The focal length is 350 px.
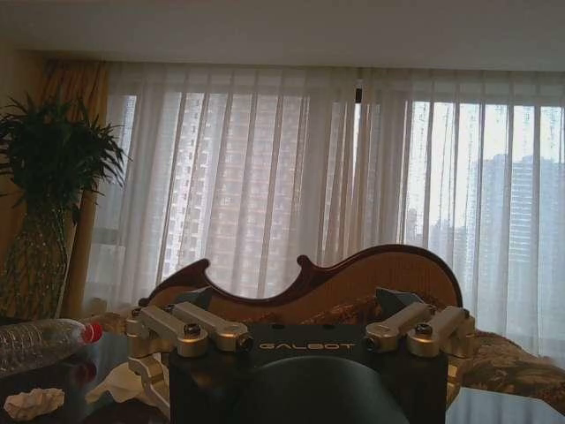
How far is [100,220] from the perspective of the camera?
2.69 meters

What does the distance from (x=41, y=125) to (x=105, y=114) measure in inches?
36.30

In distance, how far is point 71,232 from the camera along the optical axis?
99.35 inches

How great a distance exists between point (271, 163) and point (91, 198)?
1.39 meters

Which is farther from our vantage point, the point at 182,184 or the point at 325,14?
the point at 182,184

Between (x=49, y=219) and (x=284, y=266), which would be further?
(x=284, y=266)

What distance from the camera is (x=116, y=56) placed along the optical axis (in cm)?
252.7

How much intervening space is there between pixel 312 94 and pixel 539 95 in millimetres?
1565

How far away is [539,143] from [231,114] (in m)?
2.18

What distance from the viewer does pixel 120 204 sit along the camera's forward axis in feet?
8.79

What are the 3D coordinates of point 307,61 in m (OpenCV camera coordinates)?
(0.192, -1.041, 2.335)

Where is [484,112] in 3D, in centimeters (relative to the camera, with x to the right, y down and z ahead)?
(144.1, -72.0, 241.3)

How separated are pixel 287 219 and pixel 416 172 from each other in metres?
0.97

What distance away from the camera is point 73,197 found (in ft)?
6.80

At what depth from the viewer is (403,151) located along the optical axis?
2.47 meters

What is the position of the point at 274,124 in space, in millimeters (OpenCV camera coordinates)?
(-32, -672, 2586)

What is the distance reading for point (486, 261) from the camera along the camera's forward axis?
7.499ft

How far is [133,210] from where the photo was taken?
2.66m

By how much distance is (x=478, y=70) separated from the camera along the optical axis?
222.4cm

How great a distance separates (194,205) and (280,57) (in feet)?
3.97
